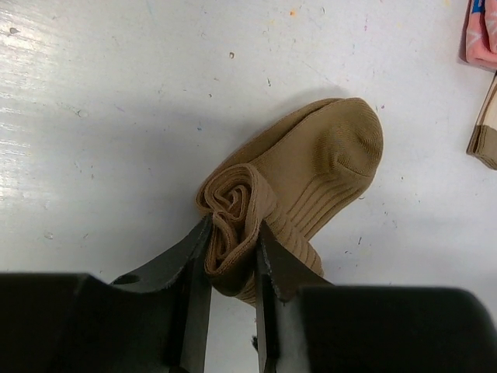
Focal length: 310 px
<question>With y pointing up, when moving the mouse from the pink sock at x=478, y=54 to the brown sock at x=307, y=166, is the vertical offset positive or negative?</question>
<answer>negative</answer>
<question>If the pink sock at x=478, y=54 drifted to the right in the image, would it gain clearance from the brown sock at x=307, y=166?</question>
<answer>yes</answer>
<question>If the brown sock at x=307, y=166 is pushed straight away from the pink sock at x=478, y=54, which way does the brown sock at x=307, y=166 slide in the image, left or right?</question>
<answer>left</answer>
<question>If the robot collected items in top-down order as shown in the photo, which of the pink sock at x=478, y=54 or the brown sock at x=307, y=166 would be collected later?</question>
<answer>the brown sock</answer>
